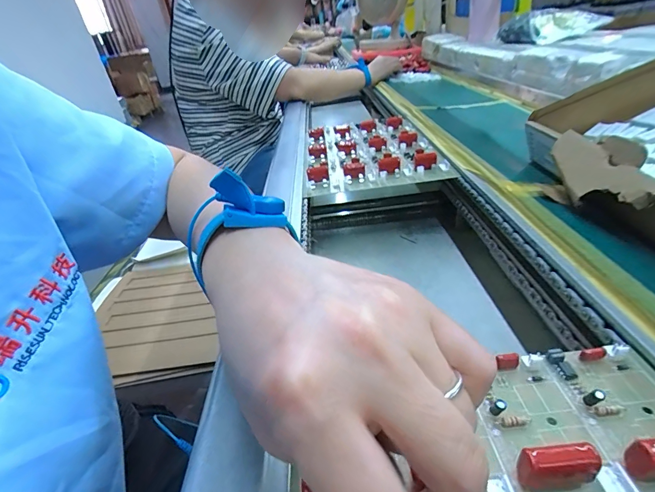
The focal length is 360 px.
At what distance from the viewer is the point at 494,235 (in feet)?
1.13

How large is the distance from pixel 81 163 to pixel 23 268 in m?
0.08

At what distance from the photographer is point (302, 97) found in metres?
0.91

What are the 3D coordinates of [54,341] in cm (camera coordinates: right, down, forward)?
(-13.2, 4.6, 17.2)

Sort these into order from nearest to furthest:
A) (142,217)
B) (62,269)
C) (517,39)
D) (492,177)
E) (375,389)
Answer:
(375,389) → (62,269) → (142,217) → (492,177) → (517,39)

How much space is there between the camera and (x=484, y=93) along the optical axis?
789 millimetres

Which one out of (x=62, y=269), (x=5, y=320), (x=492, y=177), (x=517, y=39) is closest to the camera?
(x=5, y=320)

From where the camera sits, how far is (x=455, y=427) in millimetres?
96

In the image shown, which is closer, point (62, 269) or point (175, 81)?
point (62, 269)

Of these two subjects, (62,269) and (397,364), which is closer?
(397,364)

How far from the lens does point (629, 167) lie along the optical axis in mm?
257

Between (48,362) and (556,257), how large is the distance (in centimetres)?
32.0

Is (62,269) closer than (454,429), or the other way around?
(454,429)

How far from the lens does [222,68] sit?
3.095 feet

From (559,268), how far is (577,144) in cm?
12.0

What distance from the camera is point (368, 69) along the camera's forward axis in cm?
104.3

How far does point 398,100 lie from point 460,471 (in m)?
0.78

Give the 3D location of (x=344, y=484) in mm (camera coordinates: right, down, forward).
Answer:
(4, 57, 85)

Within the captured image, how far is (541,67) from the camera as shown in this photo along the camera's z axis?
0.66m

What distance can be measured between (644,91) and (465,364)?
45.1cm

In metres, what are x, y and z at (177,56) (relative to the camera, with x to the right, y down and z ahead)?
(-0.416, -0.523, 0.991)

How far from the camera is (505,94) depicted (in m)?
0.70

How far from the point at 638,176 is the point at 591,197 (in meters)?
0.03
